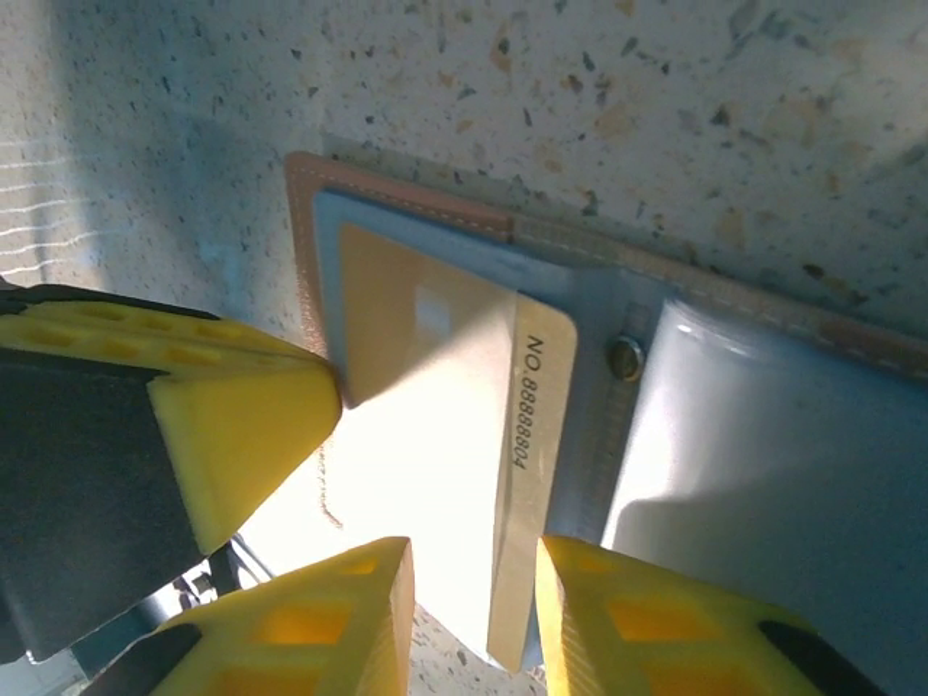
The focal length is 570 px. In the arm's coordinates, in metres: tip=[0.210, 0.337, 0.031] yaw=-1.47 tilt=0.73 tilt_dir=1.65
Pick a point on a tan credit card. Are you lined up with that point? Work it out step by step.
Tan credit card: pixel (421, 435)
Where the gripper would land if lowered straight down: (504, 538)
Gap right in the image ≈ -0.020 m
Gap up in the image ≈ 0.013 m
Image right, in the arm's axes = (cos(yaw), sin(yaw)) = (cos(-1.47), sin(-1.47)) = (0.101, -0.995)
Image up, in the arm's axes = (-sin(yaw), cos(yaw)) = (0.995, 0.101)
Move = gap right × image right + gap up × image up = -0.020 × (0.101, -0.995) + 0.013 × (0.995, 0.101) = (0.011, 0.021) m
New position = tip + move = (0.210, 0.337) + (0.011, 0.021) = (0.221, 0.358) m
Length of the move = √(0.011² + 0.021²) = 0.024 m
Lined up (within 0.02 m)? 0.024 ≥ 0.02, so no
